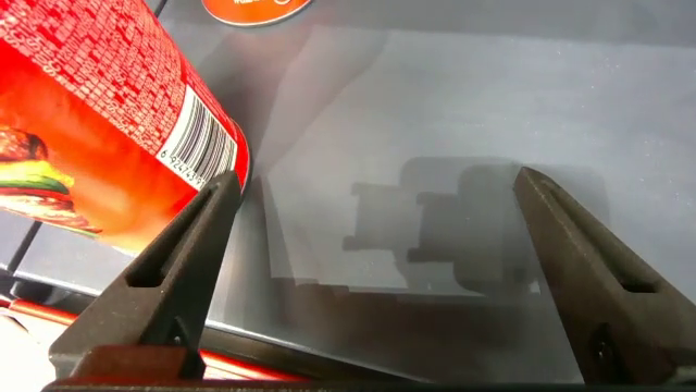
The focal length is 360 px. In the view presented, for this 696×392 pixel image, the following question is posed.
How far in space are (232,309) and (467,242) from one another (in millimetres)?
78

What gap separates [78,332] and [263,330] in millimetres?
55

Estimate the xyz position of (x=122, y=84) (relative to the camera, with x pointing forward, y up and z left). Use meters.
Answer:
(0.078, 0.025, 0.050)

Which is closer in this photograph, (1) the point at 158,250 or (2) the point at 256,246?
(1) the point at 158,250

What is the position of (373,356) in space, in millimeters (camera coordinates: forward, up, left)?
(105, -47, -8)

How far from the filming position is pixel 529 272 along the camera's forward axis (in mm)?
105

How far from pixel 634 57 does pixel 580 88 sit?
0.076ft

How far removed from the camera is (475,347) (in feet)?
0.334

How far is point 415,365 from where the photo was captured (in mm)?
103

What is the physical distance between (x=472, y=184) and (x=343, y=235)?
0.147 feet

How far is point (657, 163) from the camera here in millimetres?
109

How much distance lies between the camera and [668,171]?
10.8 centimetres

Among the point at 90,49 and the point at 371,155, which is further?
the point at 371,155

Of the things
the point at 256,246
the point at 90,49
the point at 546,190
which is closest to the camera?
the point at 90,49

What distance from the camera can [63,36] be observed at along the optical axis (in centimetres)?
6.6

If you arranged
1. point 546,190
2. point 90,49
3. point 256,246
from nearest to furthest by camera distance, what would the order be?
point 90,49 < point 546,190 < point 256,246

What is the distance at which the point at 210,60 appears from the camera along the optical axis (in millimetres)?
153

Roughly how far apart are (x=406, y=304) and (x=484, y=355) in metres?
0.026

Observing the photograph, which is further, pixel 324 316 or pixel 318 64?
pixel 318 64

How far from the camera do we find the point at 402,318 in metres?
0.107

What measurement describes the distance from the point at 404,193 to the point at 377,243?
19mm

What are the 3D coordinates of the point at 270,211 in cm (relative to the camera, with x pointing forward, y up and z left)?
(12.3, -0.5, 2.6)

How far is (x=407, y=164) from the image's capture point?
0.392 ft
